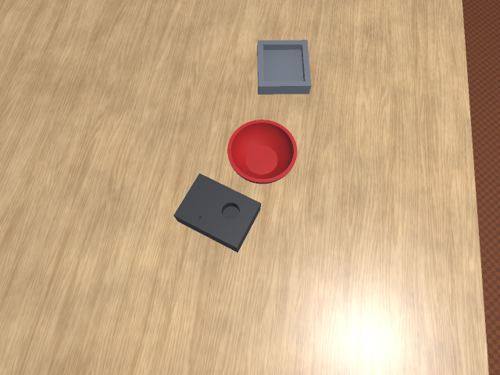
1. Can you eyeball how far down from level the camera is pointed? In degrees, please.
70
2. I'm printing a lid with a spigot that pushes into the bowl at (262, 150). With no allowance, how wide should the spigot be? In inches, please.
3
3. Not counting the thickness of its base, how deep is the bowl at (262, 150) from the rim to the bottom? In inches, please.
1
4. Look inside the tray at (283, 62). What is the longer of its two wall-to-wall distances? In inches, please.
3
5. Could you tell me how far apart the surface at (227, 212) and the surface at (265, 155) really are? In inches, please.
4
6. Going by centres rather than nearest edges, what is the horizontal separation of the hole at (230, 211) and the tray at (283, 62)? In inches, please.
10
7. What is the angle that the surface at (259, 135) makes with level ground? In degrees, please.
50
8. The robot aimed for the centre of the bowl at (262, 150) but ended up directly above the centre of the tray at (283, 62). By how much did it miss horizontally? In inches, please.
6
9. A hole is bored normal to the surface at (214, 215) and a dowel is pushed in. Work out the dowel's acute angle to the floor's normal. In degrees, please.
0
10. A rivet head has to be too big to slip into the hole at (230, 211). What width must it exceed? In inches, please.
1
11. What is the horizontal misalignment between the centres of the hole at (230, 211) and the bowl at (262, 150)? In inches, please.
4
